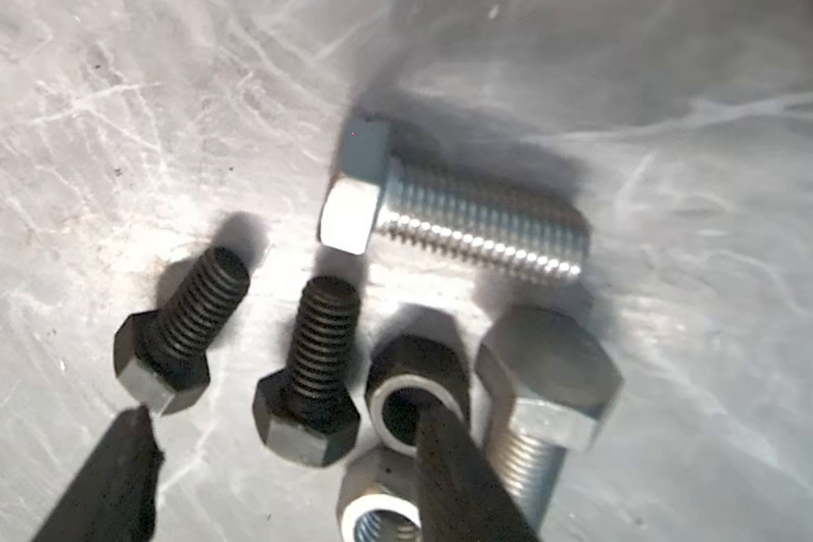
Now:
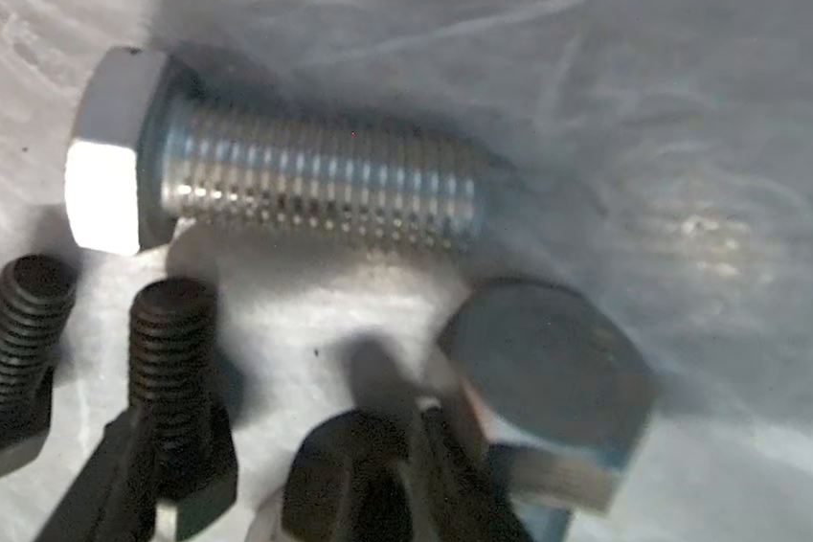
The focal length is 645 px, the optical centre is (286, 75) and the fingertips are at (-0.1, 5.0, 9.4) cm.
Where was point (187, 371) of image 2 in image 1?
[341, 343]
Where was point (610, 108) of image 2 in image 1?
[666, 201]
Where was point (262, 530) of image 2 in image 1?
[364, 474]
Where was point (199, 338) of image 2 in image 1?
[351, 321]
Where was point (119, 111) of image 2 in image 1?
[367, 159]
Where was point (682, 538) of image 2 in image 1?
[669, 505]
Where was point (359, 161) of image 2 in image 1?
[511, 213]
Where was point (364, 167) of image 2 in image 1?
[515, 218]
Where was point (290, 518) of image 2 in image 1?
[387, 464]
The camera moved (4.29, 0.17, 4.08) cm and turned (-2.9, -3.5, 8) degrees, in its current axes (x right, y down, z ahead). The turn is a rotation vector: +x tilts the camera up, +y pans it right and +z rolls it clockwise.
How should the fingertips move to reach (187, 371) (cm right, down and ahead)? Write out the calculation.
Same point in image 1: (341, 343)
Lens distortion: small
Corrected for the turn = (341, 343) rotated by (2.9, 3.5, -8) degrees = (414, 295)
Disparity in x = 414 - 187 = 227 px
Pixels from centre = 414 - 286 = 128 px
Depth = (focal length * move right - pixels from centre * move ahead) / disparity = (645 * 4.29 - 128 * 4.08) / 227 = (2767.05 - 522.24) / 227 = 2244.81 / 227 = 9.9 cm
Right of the camera ~ -1.5 cm
Down from the camera ~ 4.3 cm
Offset = (right, down, depth) - fingertips = (-1.5, 4.3, 9.9) - (-0.1, 5.0, 9.4) = (-1.4, -0.7, 0.5) cm
Would closing now pinch that exact spot? maybe
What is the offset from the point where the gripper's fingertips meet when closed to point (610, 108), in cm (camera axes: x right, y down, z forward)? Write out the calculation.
Same point in image 1: (666, 201)
Lens distortion: small
Corrected for the turn = (666, 201) rotated by (2.9, 3.5, -8) degrees = (731, 113)
Disparity in x = 731 - 610 = 121 px
Pixels from centre = 731 - 286 = 445 px
Depth = (focal length * move right - pixels from centre * move ahead) / disparity = (645 * 4.29 - 445 * 4.08) / 121 = (2767.05 - 1815.6) / 121 = 951.45 / 121 = 7.9 cm
Right of the camera = (x - centre x) * depth / focal length = (610 - 286) * 7.9 / 645 = 4.0 cm
Down from the camera = (y - centre y) * depth / focal length = (108 - 75) * 7.9 / 645 = 0.4 cm
Offset = (right, down, depth) - fingertips = (4.0, 0.4, 7.9) - (-0.1, 5.0, 9.4) = (4.1, -4.6, -1.5) cm
Would closing now pinch that exact spot? no
